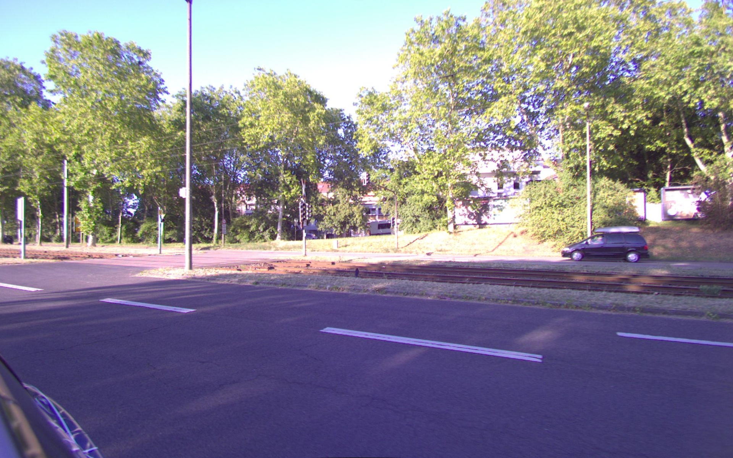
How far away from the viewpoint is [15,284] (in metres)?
11.5

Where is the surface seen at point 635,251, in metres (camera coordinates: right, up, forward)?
(16.07, -1.36, 22.24)

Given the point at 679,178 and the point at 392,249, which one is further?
the point at 679,178

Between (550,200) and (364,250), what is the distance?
16397 millimetres

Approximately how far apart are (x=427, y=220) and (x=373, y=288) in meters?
32.6

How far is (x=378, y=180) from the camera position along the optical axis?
43.3 meters

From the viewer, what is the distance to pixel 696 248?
2647cm

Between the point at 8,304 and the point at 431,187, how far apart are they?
30.3m

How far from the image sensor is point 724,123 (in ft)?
110

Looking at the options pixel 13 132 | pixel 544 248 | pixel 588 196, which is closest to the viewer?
pixel 588 196

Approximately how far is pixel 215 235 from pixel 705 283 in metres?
48.0

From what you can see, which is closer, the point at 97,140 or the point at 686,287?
the point at 686,287

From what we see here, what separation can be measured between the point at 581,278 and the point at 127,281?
590 inches

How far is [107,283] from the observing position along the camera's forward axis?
1184cm

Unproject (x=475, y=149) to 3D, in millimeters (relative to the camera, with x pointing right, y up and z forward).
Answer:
(12314, 8152, 40828)

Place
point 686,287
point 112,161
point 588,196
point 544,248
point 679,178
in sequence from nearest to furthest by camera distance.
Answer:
point 686,287 < point 588,196 < point 544,248 < point 112,161 < point 679,178

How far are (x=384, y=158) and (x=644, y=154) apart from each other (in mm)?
27942

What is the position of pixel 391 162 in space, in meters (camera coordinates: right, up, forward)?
(3.87, 8.11, 48.87)

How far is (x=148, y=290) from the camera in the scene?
10.2m

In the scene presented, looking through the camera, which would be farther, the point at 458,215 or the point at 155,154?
the point at 458,215

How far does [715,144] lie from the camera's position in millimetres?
33697

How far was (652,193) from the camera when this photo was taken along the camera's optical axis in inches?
1518

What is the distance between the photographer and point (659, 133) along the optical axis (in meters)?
32.0
